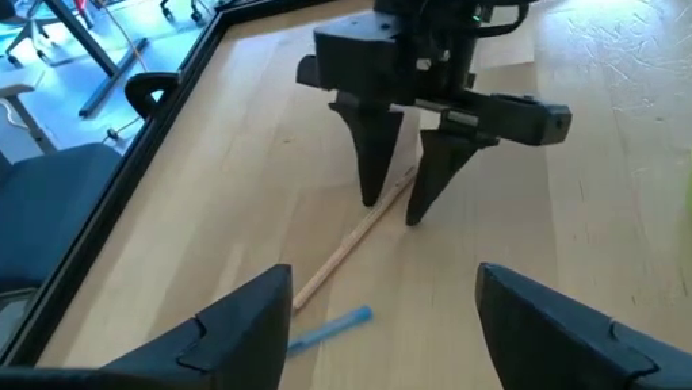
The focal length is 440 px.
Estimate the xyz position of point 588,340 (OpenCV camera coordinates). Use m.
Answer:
(0.037, 0.022, 0.067)

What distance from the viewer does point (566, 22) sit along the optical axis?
0.41 m

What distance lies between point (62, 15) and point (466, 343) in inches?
128.93

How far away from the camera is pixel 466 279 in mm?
275

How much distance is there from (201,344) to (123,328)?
1.047ft

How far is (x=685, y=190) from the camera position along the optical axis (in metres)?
0.27

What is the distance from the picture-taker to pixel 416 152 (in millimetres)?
361

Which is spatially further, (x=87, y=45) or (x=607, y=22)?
(x=87, y=45)

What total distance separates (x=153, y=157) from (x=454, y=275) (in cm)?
35.7

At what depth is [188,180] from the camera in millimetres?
430

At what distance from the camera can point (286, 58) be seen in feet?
1.73

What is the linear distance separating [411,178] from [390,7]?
0.13 meters

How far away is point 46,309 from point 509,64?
452mm

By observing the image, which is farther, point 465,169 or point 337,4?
point 337,4

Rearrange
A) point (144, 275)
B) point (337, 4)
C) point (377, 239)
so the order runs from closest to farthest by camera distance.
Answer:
point (377, 239)
point (144, 275)
point (337, 4)

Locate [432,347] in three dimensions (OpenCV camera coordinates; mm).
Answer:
(50, 89, 253)

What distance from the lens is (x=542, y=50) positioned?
1.292 feet

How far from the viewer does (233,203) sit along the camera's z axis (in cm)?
38.9

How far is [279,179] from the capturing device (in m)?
0.39

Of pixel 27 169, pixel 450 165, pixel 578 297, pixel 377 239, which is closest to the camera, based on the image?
pixel 578 297

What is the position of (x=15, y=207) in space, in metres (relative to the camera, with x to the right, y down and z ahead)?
(-0.961, 0.037, 1.231)

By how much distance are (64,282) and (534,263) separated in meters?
0.38

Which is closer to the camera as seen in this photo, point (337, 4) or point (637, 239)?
point (637, 239)
